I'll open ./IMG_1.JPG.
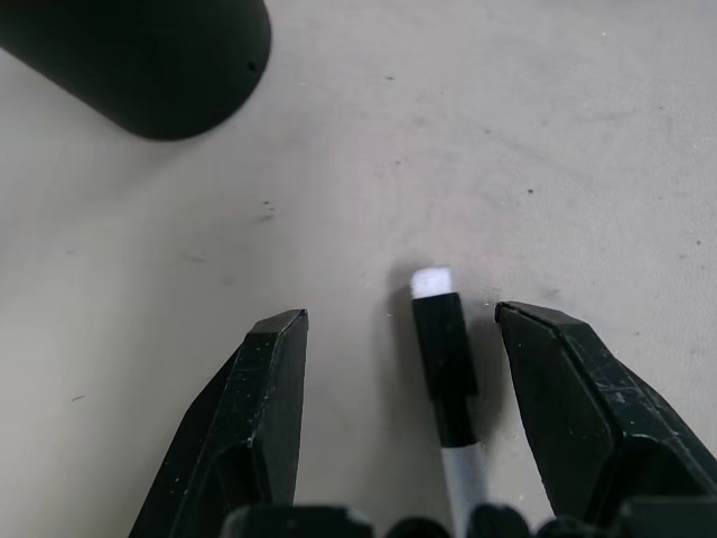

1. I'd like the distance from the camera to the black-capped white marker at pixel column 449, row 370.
9.8 centimeters
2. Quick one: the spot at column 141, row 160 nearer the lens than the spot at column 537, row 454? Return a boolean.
False
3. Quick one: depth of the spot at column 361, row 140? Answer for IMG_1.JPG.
12.6 centimeters
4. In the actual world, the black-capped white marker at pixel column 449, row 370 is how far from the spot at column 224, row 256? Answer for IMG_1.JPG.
6.9 centimeters
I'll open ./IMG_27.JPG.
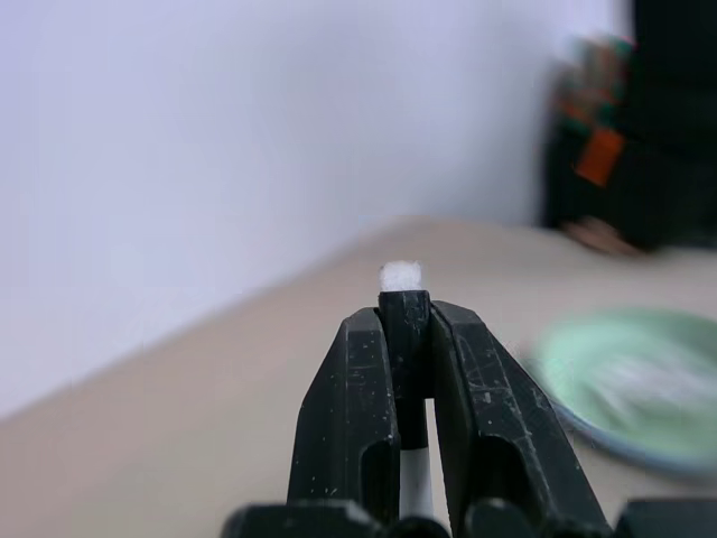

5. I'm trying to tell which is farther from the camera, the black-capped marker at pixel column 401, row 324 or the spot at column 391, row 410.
The black-capped marker at pixel column 401, row 324
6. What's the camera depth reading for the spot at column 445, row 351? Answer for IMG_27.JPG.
8.0 centimeters
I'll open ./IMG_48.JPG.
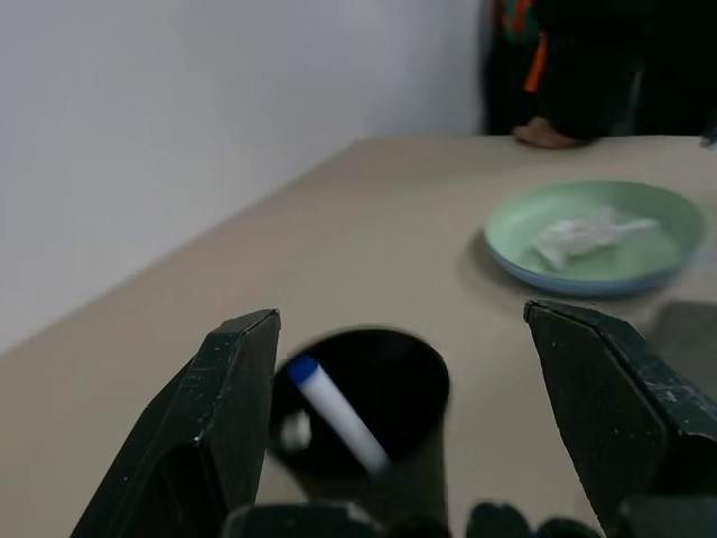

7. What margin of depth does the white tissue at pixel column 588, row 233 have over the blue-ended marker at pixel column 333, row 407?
22.9 centimeters
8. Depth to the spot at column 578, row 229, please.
43.0 centimeters
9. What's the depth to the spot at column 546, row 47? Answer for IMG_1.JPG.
12.6 centimeters
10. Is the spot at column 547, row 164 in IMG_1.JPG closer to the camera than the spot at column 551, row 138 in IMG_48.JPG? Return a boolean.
True
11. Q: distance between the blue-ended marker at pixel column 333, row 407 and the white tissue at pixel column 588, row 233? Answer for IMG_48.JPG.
34.0 centimeters
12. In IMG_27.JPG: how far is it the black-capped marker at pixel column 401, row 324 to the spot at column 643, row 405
34.8 centimeters
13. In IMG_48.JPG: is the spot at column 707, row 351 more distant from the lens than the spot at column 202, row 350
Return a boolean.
True
